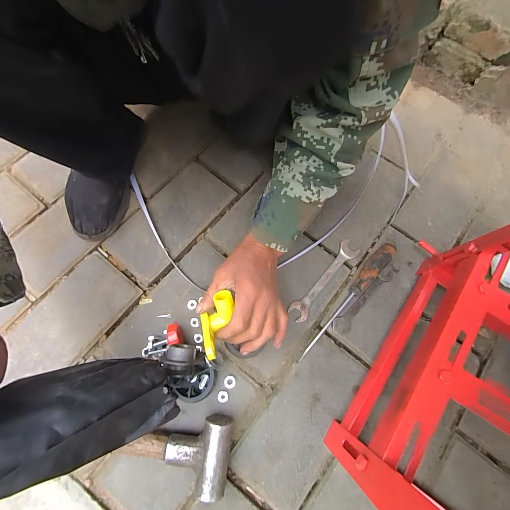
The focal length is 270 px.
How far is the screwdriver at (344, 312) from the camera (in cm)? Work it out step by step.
Opposite edges: (381, 245), (304, 357)
True size across the line of sight ≈ 22.3 cm
Size in the image = √((381 - 304)² + (357 - 245)²) = 136 px
Distance = focal length × true size / size in the image = 270 × 22.3 / 136 = 44.3 cm
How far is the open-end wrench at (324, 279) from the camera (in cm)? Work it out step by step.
Opposite edges: (353, 250), (294, 322)
True size across the line of sight ≈ 15.9 cm
Size in the image = √((353 - 294)² + (322 - 250)²) = 93 px
Distance = focal length × true size / size in the image = 270 × 15.9 / 93 = 46.2 cm
